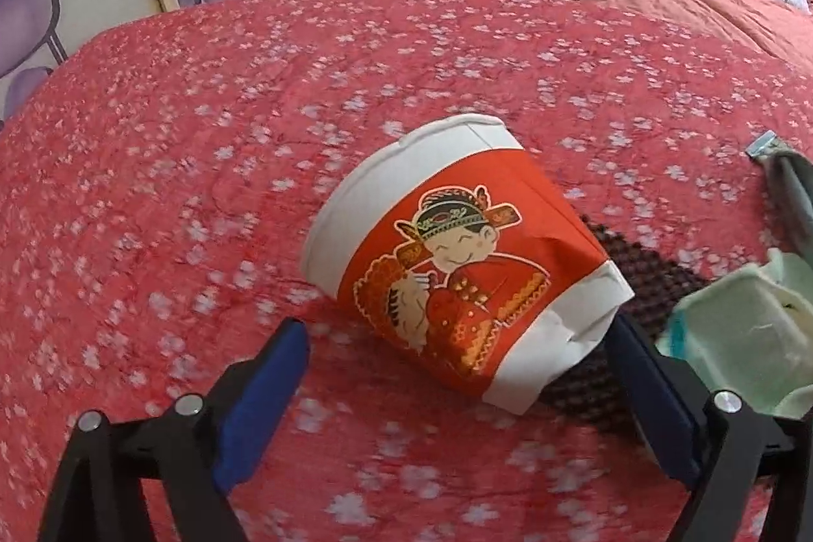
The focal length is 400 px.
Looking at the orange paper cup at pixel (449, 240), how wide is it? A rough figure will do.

Around 8 centimeters, I'd say.

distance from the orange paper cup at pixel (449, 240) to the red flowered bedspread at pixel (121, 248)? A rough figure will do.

My estimate is 18 centimeters.

